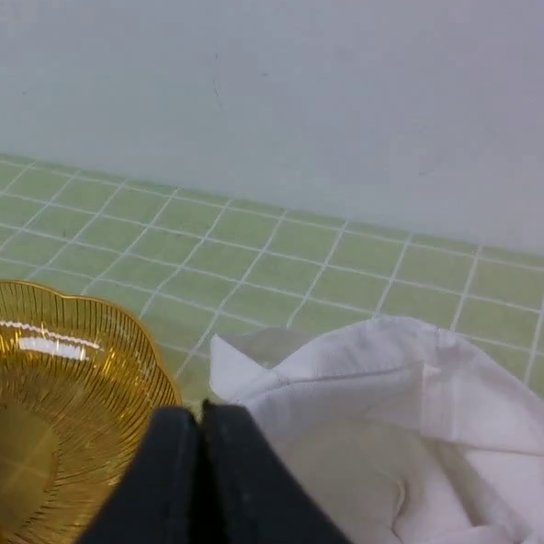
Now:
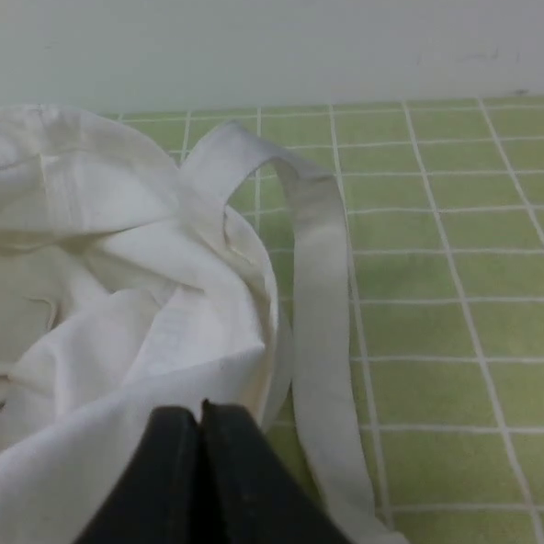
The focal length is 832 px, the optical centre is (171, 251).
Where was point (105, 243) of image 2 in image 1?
[467, 454]
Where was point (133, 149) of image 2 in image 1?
[521, 393]
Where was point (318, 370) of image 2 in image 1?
out of view
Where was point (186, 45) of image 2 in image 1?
out of view
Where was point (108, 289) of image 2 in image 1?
[461, 500]
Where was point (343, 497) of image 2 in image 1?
out of view
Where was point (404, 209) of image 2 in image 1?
out of view
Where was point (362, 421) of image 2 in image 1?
out of view
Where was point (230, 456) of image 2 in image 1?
on the gripper
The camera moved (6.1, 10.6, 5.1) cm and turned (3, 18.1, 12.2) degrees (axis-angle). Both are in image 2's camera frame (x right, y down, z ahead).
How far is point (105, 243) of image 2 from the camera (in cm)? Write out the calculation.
Match in image 1: (467, 454)
Lens distortion: small
Corrected for the turn = (467, 454) rotated by (-3, -18.1, -12.2) degrees = (234, 449)
Shift in y = 449 - 243 = 206 px
Pixels from centre = 449 - 251 = 198 px
Depth = (focal length * move down - pixels from centre * move ahead) / shift = (832 * 10.6 - 198 * 5.1) / 206 = (8819.2 - 1009.8) / 206 = 7809.4 / 206 = 37.9 cm
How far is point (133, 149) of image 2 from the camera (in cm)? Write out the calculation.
Match in image 1: (521, 393)
Lens distortion: small
Corrected for the turn = (521, 393) rotated by (-3, -18.1, -12.2) degrees = (267, 380)
Shift in y = 380 - 149 = 231 px
Pixels from centre = 380 - 251 = 129 px
Depth = (focal length * move down - pixels from centre * move ahead) / shift = (832 * 10.6 - 129 * 5.1) / 231 = (8819.2 - 657.9) / 231 = 8161.3 / 231 = 35.3 cm
